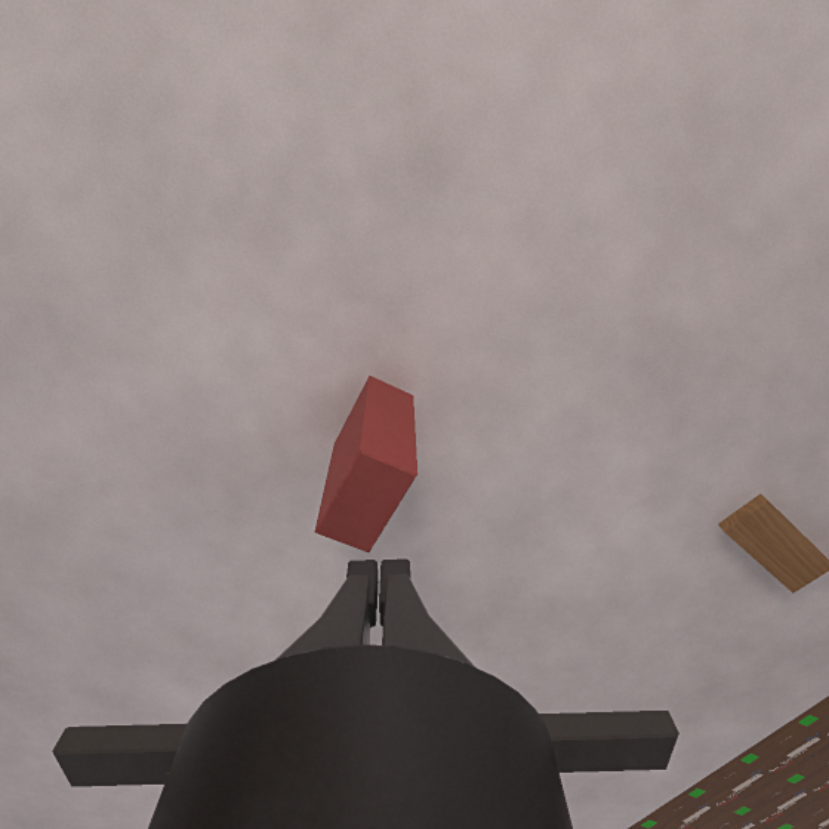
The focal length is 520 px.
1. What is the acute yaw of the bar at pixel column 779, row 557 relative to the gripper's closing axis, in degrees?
42
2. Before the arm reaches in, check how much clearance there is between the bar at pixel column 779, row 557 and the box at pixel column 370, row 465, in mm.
197
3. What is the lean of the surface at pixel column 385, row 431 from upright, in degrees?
0
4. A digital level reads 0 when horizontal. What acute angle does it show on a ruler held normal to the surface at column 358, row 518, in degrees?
90
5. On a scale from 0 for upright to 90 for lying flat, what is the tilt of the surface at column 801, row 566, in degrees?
90
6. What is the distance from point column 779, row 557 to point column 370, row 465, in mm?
266
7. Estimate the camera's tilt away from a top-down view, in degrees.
27
